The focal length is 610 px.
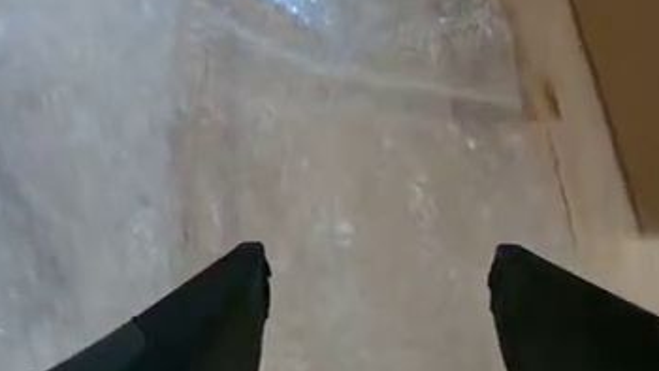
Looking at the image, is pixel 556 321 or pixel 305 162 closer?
pixel 556 321

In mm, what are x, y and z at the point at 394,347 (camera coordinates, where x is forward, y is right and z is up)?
(204, 22, -54)

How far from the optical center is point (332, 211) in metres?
0.21

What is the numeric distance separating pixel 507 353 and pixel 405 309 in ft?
0.36

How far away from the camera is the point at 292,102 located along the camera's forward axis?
0.22m

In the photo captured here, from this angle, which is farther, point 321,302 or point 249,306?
point 321,302

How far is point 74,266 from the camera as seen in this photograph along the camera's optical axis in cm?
19.6

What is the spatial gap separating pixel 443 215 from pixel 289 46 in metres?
0.09

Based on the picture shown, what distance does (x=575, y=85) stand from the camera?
0.24 metres

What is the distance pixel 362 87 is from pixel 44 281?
0.13 meters

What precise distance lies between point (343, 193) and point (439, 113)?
0.05m

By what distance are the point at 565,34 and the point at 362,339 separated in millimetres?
152

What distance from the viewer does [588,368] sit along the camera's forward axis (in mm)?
75

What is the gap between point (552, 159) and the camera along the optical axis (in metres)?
0.23

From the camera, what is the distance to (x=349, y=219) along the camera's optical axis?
21.4 cm

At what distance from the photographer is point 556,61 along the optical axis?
0.806 feet

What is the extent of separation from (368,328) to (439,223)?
46 mm

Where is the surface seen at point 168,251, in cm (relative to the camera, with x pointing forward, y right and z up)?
(20.2, -5.3, -2.2)

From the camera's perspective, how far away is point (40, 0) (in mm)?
219

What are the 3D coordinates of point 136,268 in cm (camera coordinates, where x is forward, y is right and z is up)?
(19.9, -6.2, -2.7)

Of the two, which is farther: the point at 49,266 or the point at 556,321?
the point at 49,266
